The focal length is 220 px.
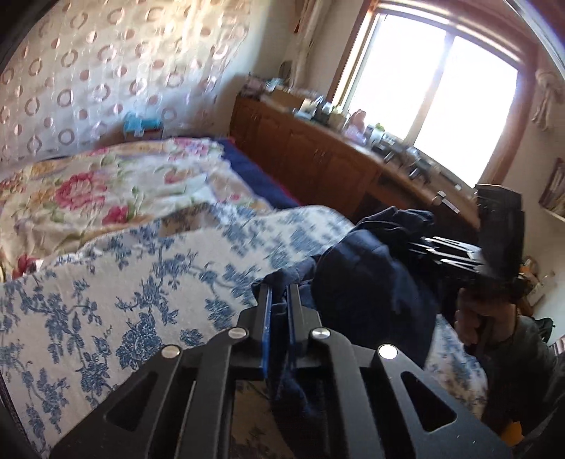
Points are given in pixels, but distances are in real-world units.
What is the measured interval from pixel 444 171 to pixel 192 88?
2.042 m

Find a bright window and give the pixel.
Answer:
(441, 106)

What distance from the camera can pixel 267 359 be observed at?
0.066 metres

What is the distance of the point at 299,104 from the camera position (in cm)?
138.8

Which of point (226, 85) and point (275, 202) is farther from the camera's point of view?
point (226, 85)

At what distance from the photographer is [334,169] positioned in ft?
4.176

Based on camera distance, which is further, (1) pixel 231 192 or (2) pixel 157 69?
(2) pixel 157 69

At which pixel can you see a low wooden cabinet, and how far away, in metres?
(317, 162), 1.347 metres

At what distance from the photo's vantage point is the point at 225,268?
21.6cm

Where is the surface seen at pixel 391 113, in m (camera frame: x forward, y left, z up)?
(1.318, -0.849, 0.926)

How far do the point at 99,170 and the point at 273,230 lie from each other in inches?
36.15

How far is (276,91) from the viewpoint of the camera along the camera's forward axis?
145.7 cm

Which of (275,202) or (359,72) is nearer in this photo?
(275,202)

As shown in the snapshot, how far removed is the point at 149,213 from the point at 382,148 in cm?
133.8

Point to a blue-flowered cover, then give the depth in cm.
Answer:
[106,300], 13.9 cm

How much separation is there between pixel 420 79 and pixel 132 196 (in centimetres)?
189.4

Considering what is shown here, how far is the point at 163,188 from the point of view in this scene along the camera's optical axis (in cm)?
72.2

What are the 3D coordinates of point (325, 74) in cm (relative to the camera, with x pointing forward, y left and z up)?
(146.9, -38.5, 138.4)

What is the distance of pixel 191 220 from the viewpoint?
1.693 feet

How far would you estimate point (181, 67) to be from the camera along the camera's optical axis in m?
1.201
